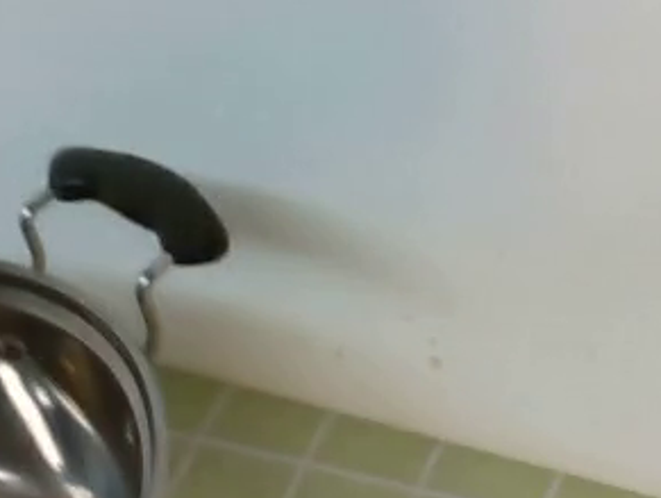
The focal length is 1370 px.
Q1. which of the point at x=119, y=433 and the point at x=42, y=264 does the camera see from farther away
A1. point at x=42, y=264

Q2. distance from camera to the point at x=416, y=110 in centimetres?
A2. 44.1

Q3. Could you check which is nearer to the camera, the point at x=60, y=121 or the point at x=648, y=244?
A3. point at x=648, y=244

